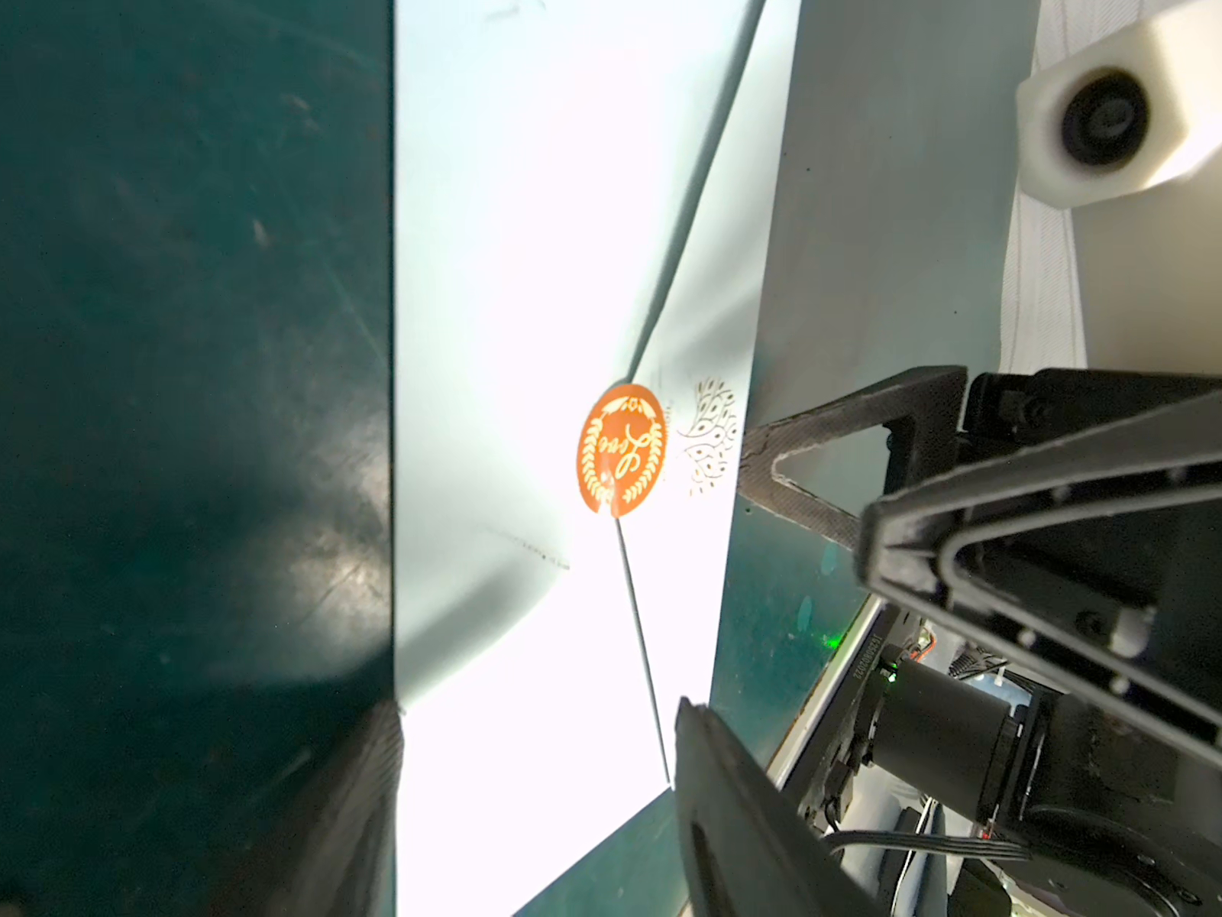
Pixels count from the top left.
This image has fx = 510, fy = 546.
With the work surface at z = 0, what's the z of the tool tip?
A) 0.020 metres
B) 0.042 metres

A)

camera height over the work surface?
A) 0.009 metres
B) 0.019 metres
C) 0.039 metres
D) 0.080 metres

D)

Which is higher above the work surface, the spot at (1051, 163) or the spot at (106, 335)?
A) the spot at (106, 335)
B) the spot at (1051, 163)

B)

